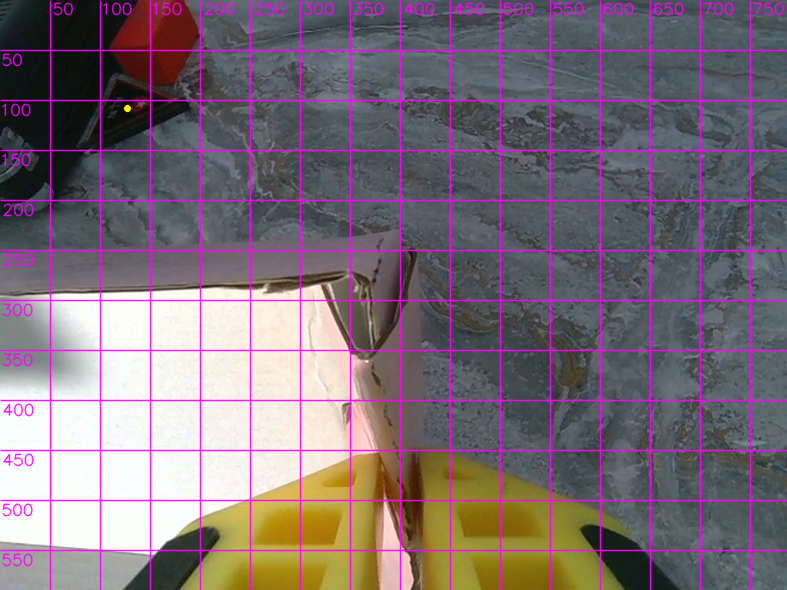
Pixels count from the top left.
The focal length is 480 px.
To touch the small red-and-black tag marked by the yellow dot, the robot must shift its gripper 17 cm left, 5 cm up and 26 cm forward.
